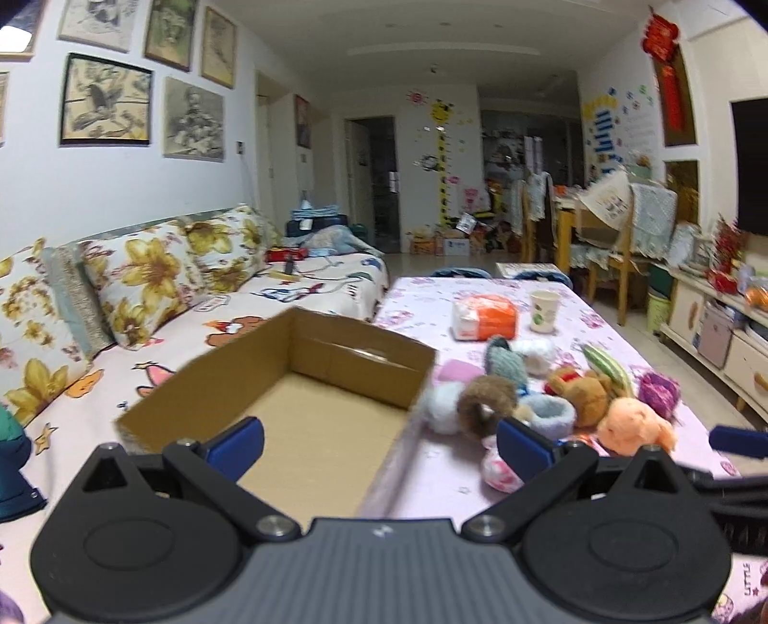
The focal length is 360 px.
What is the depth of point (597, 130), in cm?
218.2
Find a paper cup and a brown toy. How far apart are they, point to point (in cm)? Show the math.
Paper cup: at (545, 302), depth ≈ 62.0 cm
Brown toy: at (489, 397), depth ≈ 33.5 cm
Difference across the image ≈ 23.6 cm
Depth difference = 62.0 - 33.5 = 28.5 cm
Distance = √(difference across the image² + depth difference²) = √(23.6² + 28.5²) = 37.0 cm
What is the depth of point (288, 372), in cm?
45.7
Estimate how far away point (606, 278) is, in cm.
177.6
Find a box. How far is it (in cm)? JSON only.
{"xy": [331, 386], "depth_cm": 44.6}
